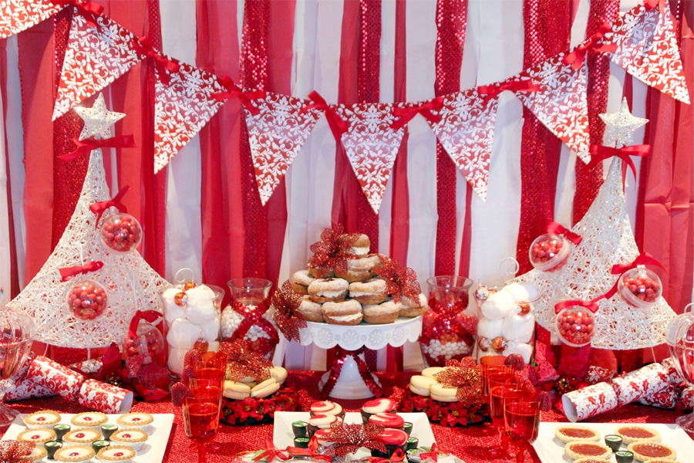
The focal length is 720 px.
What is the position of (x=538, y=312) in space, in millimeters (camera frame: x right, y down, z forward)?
(564, 237, 2105)

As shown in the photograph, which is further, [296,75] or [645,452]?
[296,75]

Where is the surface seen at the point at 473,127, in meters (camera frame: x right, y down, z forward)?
(0.38, -0.32, 2.18)

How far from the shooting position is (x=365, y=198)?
7.33 feet

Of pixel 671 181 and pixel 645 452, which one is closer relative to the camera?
pixel 645 452

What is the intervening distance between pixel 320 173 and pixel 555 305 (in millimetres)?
809

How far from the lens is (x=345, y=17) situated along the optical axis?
2.15 m

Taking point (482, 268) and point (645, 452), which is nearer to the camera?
point (645, 452)

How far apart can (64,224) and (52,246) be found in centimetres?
8

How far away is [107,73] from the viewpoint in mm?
2102

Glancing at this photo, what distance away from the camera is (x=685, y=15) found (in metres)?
2.12

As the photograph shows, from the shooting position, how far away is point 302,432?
5.60 ft

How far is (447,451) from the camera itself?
5.56 feet

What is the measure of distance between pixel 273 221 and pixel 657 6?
4.28 ft

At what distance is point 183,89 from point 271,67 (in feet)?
0.90

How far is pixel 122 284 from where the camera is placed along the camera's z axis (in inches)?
80.2

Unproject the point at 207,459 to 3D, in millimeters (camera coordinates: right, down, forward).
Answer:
(-323, 526, 1650)

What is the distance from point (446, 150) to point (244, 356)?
0.87m

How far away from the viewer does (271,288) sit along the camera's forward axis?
2.26 m

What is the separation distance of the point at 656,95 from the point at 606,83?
0.16 m

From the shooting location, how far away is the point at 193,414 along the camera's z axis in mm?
1521
